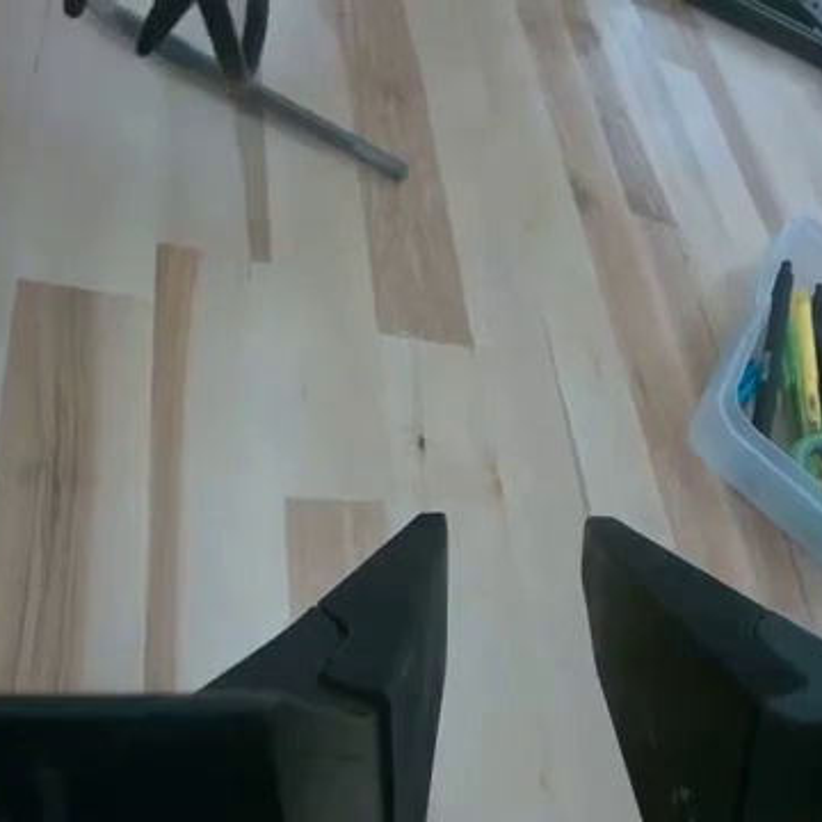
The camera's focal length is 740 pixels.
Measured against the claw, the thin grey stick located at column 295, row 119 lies left.
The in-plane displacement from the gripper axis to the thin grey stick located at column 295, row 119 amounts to 8.2 cm left and 6.4 cm up.
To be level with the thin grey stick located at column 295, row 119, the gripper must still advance 27.4 cm.
